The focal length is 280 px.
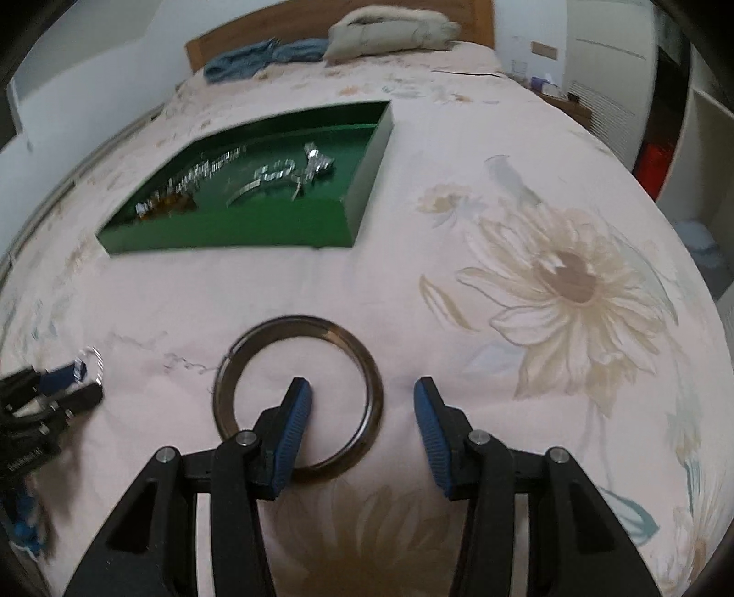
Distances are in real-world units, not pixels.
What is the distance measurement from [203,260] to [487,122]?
1.153 ft

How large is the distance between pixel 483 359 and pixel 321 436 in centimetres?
7.3

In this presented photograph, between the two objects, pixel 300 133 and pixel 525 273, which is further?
pixel 300 133

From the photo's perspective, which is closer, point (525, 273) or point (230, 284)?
point (525, 273)

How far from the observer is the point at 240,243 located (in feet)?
0.566

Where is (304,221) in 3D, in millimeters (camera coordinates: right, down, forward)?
(-33, -49, 150)

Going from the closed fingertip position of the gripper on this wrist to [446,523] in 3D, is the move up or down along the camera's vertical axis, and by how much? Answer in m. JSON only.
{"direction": "down", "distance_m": 0.039}

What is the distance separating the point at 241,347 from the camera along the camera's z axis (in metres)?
0.125

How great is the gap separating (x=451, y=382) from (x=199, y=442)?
115 millimetres

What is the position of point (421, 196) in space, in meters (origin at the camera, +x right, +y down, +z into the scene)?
(0.039, -0.075, 0.176)

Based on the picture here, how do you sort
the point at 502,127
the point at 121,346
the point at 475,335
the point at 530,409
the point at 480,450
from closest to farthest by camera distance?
1. the point at 480,450
2. the point at 530,409
3. the point at 475,335
4. the point at 121,346
5. the point at 502,127

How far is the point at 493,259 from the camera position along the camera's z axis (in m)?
0.138

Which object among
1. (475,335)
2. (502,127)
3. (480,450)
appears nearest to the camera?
(480,450)

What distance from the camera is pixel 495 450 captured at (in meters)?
0.067

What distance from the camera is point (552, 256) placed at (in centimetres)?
13.4

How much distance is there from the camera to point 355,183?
153 mm

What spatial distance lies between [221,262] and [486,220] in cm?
17.0

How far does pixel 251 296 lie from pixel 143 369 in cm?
8.3

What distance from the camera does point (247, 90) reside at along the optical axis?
2.590 ft

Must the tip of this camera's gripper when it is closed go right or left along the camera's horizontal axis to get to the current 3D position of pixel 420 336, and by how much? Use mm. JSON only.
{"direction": "right", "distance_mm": 23}

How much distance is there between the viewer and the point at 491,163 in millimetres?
198

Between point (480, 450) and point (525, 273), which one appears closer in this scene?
point (480, 450)

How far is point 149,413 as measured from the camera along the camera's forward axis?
112 mm

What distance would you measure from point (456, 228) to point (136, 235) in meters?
0.261

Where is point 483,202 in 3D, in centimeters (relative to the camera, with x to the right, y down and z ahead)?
(8.0, -7.1, 16.5)

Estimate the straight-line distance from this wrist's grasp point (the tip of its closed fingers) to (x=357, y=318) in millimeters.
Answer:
32

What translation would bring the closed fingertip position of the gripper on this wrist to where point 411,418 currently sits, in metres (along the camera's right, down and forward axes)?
(0.017, 0.005, -0.029)
